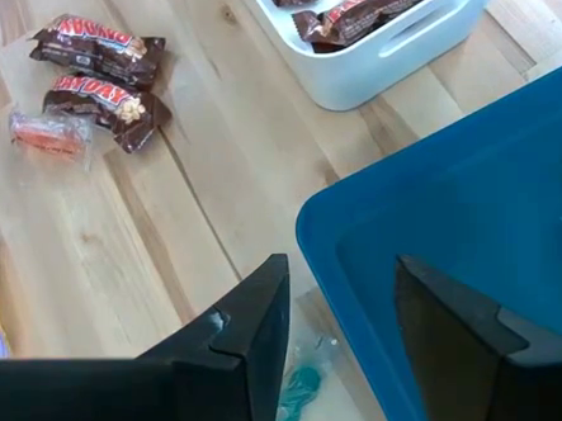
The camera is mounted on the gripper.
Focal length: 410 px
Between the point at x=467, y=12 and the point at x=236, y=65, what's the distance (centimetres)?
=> 15.2 cm
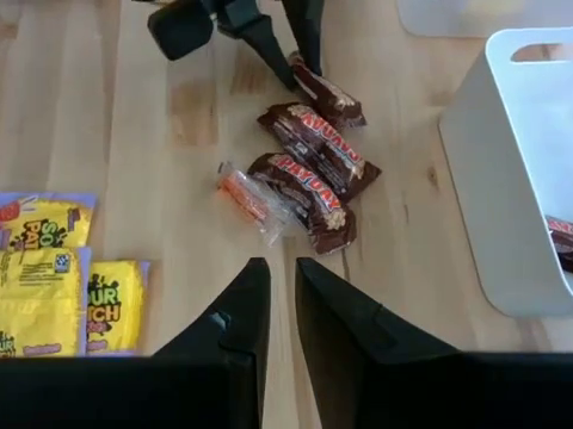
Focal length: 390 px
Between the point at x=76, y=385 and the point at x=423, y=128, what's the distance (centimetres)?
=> 34.7 cm
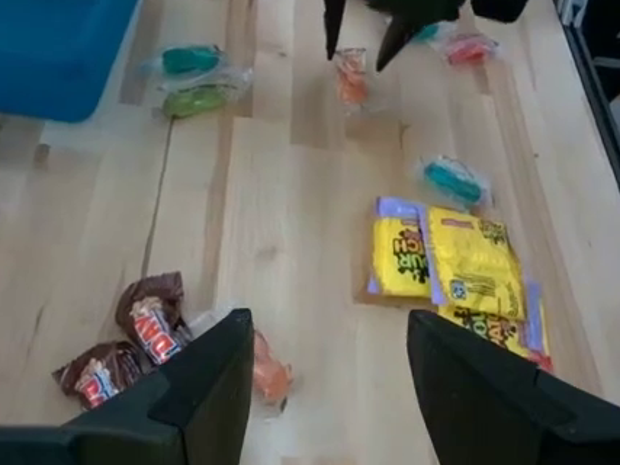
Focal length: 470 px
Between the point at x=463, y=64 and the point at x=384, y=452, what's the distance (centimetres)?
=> 33.9 cm
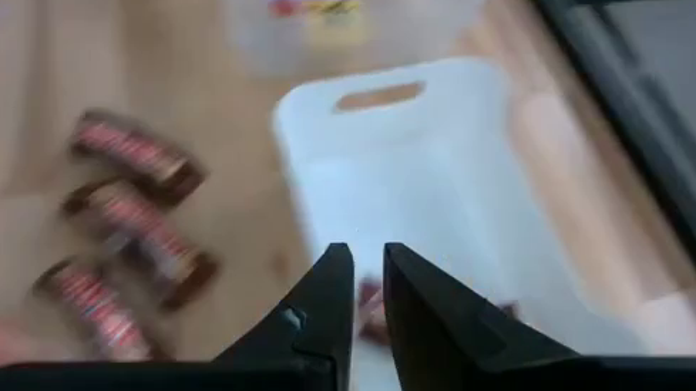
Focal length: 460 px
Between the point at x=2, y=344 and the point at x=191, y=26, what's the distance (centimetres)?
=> 25.9 cm
